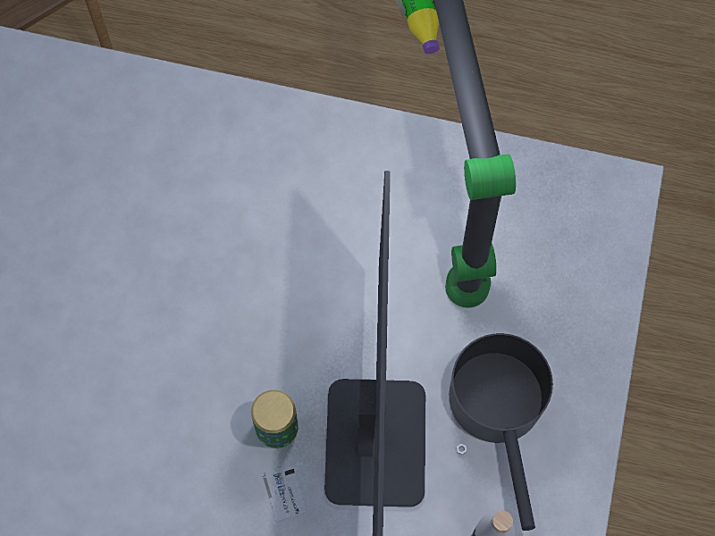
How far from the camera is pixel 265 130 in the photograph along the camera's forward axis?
229.4 cm

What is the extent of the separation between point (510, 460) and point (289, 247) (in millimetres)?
571

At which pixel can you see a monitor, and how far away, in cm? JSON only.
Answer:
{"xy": [400, 424], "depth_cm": 206.7}

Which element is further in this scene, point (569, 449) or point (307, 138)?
point (307, 138)

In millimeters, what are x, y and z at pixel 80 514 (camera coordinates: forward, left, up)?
(2015, 465, -414)

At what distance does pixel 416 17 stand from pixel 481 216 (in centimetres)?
54.8

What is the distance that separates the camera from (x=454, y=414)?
207.0 centimetres

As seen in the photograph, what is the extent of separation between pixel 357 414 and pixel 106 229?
58.3 cm

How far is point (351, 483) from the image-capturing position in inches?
79.82

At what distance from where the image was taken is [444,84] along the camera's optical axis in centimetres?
329.6

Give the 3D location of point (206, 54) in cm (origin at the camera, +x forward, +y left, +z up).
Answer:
(332.6, 41.8, 59.2)

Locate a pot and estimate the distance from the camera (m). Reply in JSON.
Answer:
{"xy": [502, 399], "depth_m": 2.091}

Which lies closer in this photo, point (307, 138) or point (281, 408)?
point (281, 408)

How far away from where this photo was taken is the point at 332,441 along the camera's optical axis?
6.741 feet

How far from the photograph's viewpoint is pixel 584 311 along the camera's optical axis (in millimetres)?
2159

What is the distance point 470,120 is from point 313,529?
0.731 meters

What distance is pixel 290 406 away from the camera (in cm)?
197.4

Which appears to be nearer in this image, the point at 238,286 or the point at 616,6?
the point at 238,286

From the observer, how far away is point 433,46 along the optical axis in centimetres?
223.9
